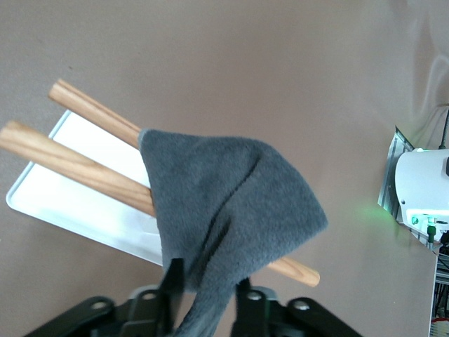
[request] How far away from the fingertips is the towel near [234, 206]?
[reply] 5.1 cm
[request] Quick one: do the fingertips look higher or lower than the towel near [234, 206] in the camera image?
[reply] lower
